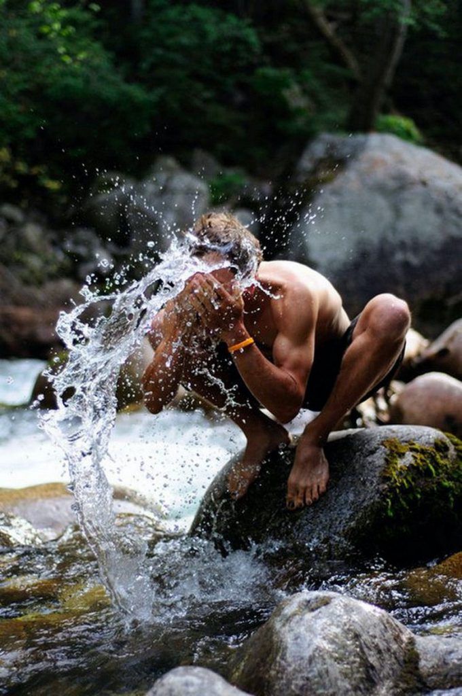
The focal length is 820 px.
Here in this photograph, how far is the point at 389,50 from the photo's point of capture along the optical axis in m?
12.5

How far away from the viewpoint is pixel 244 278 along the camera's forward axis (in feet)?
11.6

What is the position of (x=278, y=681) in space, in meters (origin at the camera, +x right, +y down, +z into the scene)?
(0.14, 1.00, 2.46)

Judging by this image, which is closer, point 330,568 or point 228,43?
point 330,568

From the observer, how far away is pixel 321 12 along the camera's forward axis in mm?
15320

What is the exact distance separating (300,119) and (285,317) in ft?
34.6

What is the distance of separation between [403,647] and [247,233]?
186 cm

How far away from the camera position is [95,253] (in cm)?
1159

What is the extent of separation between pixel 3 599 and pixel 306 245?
24.9 ft

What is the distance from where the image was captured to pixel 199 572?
379 cm

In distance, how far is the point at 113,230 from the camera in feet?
39.2

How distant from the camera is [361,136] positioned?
1200 centimetres

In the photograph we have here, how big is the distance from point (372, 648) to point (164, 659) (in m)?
0.83

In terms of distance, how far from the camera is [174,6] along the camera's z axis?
43.3ft

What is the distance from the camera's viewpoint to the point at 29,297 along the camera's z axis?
34.6 ft

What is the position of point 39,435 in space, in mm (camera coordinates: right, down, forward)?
(-1660, 758, 7109)

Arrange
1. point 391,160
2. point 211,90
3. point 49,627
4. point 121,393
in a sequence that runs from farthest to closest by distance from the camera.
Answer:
point 211,90
point 391,160
point 121,393
point 49,627

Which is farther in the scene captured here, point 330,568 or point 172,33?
point 172,33

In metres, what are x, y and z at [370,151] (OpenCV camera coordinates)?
(1.98, -2.78, 11.60)

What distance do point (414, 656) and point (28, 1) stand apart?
11346 millimetres

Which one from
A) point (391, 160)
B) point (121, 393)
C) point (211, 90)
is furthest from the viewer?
point (211, 90)

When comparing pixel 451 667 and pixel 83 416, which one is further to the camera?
pixel 83 416

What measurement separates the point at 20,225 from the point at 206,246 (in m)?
8.89
